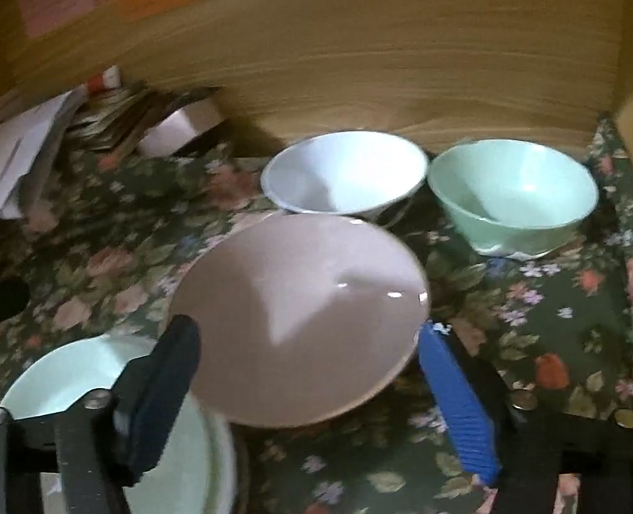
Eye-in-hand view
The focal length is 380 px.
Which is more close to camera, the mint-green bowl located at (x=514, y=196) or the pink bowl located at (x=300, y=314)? That would be the pink bowl.
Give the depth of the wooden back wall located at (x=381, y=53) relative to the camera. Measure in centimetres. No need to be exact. Approximately 32cm.
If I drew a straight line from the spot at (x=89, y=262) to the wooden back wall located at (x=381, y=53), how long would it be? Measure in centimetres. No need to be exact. Just about 37cm.
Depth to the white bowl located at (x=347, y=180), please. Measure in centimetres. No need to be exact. Depth: 38cm.
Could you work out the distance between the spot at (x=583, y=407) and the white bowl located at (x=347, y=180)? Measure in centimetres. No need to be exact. Around 30cm, point to point.
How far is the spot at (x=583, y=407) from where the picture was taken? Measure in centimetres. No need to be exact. 18cm from the camera.
